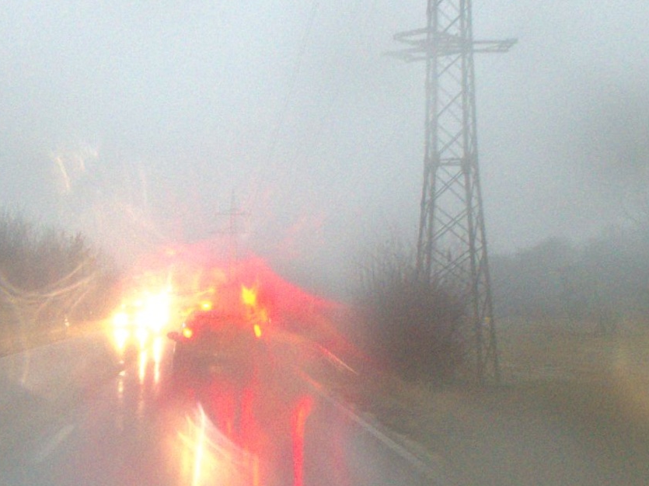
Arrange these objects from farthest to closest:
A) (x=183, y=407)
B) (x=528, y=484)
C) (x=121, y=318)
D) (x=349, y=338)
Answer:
(x=121, y=318)
(x=349, y=338)
(x=183, y=407)
(x=528, y=484)

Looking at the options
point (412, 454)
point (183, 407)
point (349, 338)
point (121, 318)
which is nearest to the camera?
point (412, 454)

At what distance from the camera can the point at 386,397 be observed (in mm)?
20798

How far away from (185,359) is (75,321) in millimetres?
39409

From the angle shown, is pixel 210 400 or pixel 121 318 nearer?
pixel 210 400

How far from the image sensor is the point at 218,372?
1948cm

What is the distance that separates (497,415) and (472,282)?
13881 millimetres

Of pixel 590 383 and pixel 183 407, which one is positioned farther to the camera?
pixel 183 407

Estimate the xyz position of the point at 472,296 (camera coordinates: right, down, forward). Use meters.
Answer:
(3.40, 1.18, 29.23)

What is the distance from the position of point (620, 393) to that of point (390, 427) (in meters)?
8.05

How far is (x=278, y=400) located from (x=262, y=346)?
838 millimetres

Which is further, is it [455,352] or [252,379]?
[455,352]

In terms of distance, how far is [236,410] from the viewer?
63.7 feet

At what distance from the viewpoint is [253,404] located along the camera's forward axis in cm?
1950

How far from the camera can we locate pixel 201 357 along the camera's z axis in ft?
63.9

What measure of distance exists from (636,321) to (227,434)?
1148 centimetres

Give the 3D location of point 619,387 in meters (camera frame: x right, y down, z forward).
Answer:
(1.97, 0.92, 8.55)

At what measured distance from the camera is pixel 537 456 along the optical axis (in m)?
13.5

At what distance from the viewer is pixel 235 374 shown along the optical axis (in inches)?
767

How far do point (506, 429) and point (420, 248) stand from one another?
1628 centimetres

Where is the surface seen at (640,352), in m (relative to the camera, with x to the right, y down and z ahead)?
(2.13, 0.71, 8.62)

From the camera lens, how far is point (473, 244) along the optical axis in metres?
29.1

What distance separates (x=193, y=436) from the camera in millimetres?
19218
